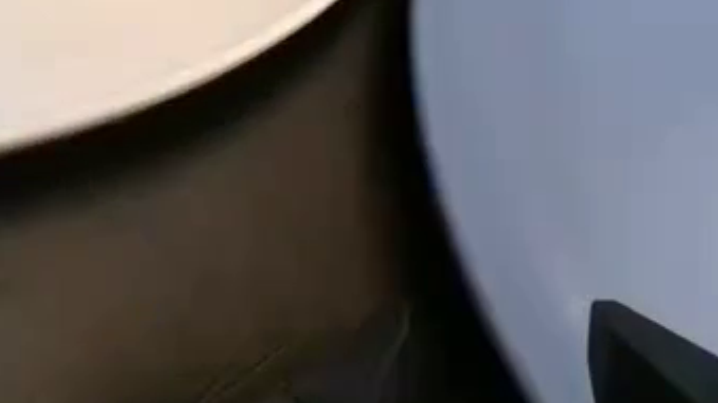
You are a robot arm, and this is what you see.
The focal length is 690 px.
Estimate depth: the spot at pixel [189, 336].
1. 6.1 cm
2. 10.9 cm
3. 1.9 cm
4. 3.4 cm
2

Checking: how far is the spot at pixel [329, 79] from my camera right now?
1. 13.2 cm
2. 8.3 cm
1

Estimate the camera's range to the spot at pixel [267, 340].
1. 11.3 cm
2. 5.6 cm
3. 23.0 cm
1

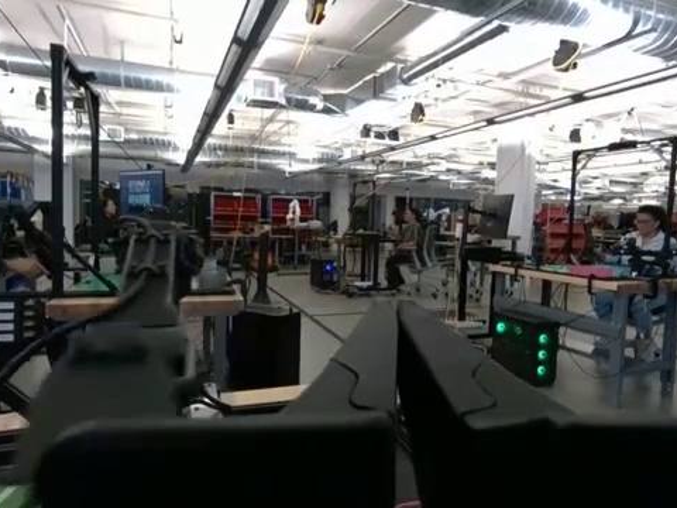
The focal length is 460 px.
Estimate depth: the spot at pixel [593, 122].
1. 878.8 cm
2. 487.4 cm
2

Checking: how far is the spot at pixel [234, 209] from my camera right now?
1. 59.3 cm
2. 525.8 cm
3. 254.1 cm
4. 122.8 cm
2

Estimate the camera's range to the spot at pixel [639, 112].
1. 890.3 cm
2. 483.3 cm
2

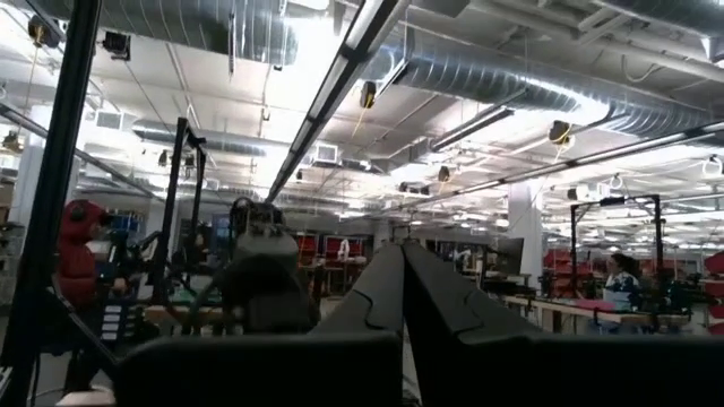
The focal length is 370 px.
Estimate depth: the spot at pixel [511, 318].
1. 4.2 cm
2. 6.3 cm
2

Checking: how far is the spot at pixel [43, 331] from my camera right now?
1. 62.0 cm
2. 38.7 cm
1

Estimate the camera's range to the spot at pixel [651, 205].
1. 338.7 cm
2. 689.9 cm
1

